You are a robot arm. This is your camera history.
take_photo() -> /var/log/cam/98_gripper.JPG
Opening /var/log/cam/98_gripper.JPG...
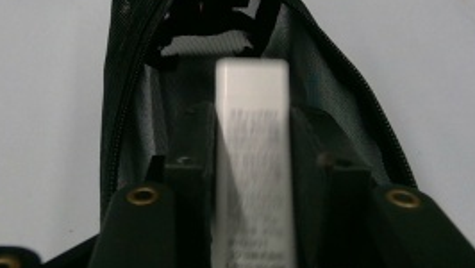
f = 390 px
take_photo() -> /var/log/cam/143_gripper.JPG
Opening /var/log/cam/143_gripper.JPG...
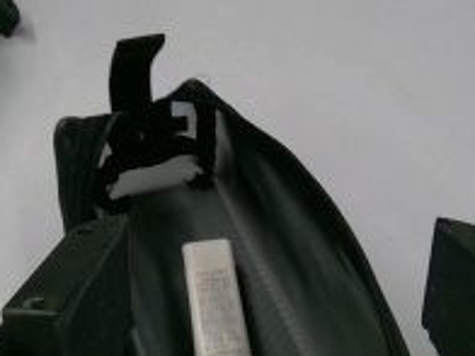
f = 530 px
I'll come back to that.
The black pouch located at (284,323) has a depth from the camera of 21.1 centimeters.
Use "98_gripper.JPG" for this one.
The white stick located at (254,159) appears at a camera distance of 9.5 centimeters.
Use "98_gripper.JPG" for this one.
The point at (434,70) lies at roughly 20.6 centimeters from the camera.
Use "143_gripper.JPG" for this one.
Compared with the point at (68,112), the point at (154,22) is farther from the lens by 5.3 centimeters.
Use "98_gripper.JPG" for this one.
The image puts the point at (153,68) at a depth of 18.9 centimeters.
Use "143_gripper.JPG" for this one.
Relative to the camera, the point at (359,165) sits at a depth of 26.9 centimeters.
